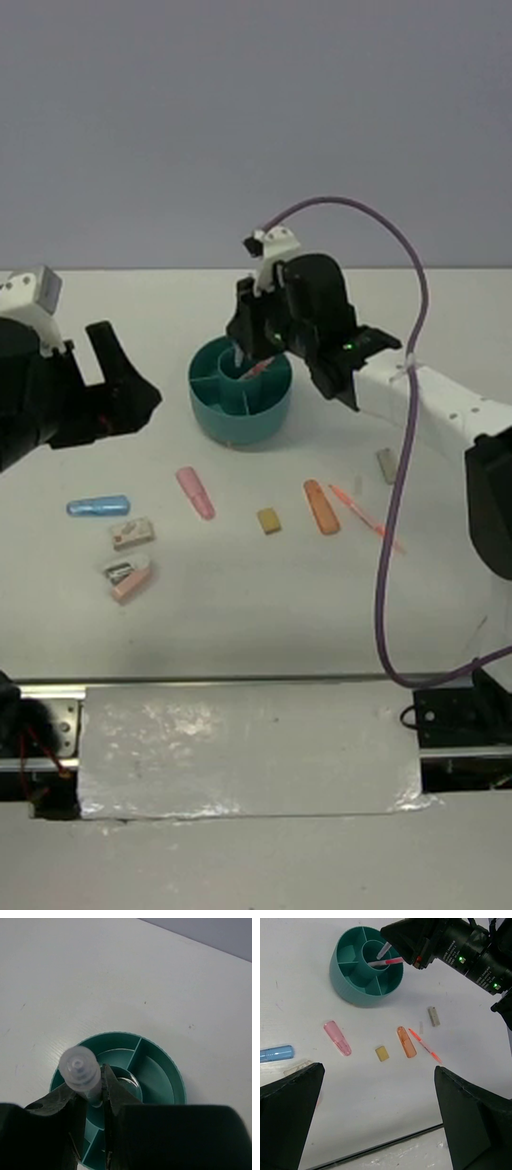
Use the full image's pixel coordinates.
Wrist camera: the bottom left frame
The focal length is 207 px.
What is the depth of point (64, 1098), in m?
0.085
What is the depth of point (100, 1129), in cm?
19.5
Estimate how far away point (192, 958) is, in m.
0.349
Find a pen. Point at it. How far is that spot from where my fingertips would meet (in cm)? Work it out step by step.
Where the fingertips would meet: at (95, 1069), depth ≈ 14.9 cm
Pen: at (81, 1067), depth ≈ 7.8 cm
Forward = object depth − fingertip depth = 7.8 − 14.9 = -7.1 cm
Right of the fingertips ≈ -0.2 cm
Down from the fingertips ≈ -0.9 cm
Straight-line distance = √(forward² + right² + down²) = √((-7.1)² + (-0.2)² + (-0.9)²) = 7.2 cm
